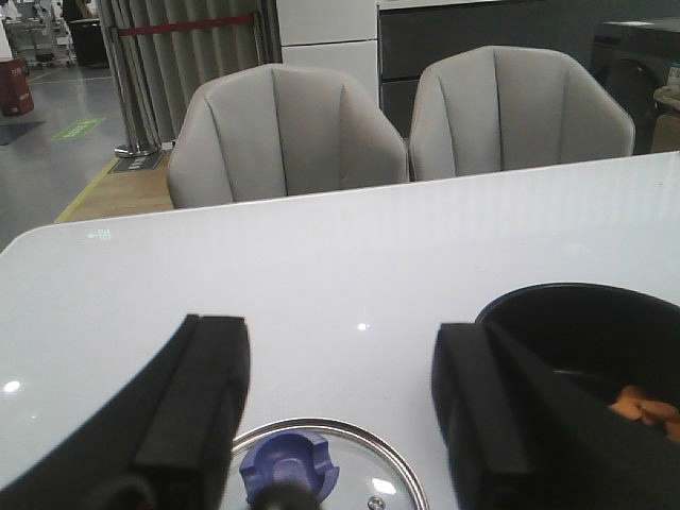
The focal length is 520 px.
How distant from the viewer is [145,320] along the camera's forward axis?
570mm

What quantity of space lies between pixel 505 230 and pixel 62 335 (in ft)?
1.81

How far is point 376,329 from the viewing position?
527 mm

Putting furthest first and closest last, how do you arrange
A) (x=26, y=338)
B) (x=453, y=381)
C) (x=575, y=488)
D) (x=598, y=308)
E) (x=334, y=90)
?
1. (x=334, y=90)
2. (x=26, y=338)
3. (x=598, y=308)
4. (x=453, y=381)
5. (x=575, y=488)

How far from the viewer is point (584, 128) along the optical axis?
44.47 inches

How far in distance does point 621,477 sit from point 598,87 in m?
1.23

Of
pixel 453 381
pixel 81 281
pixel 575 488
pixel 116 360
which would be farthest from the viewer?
pixel 81 281

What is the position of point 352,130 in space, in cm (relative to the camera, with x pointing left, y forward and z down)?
(-2.4, 109.1, -21.2)

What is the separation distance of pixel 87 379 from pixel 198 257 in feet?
0.77

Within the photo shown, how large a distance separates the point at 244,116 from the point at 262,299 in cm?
60.3

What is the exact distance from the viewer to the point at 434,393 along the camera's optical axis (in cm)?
11.1

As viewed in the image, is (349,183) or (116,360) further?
(349,183)

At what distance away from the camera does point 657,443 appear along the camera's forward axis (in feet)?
0.23

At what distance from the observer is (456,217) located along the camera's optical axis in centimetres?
75.5

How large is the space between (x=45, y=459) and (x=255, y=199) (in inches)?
42.17

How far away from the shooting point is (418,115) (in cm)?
111.1

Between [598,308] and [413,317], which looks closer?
[598,308]

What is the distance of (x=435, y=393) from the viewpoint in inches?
4.37

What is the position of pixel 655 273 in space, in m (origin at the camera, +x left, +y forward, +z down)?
(-0.352, 0.590, 0.047)

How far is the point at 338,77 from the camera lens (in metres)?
1.13

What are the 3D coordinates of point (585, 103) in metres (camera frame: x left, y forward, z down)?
(-0.524, 1.123, -0.273)

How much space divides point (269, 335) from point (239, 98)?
0.69m

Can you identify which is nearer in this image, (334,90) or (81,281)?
(81,281)
